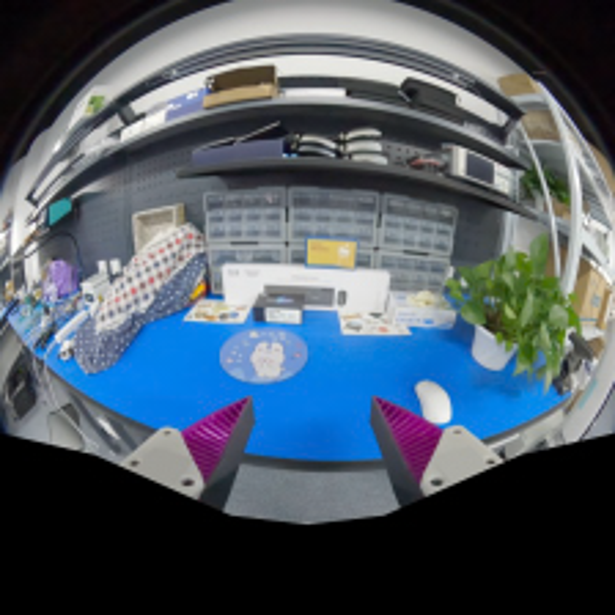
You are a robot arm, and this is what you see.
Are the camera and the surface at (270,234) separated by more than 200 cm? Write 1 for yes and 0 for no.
0

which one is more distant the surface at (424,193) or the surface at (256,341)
the surface at (424,193)

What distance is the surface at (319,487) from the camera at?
89 cm

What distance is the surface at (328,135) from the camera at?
71 cm

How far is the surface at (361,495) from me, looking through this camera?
83 cm

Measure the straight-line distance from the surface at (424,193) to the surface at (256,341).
81 cm

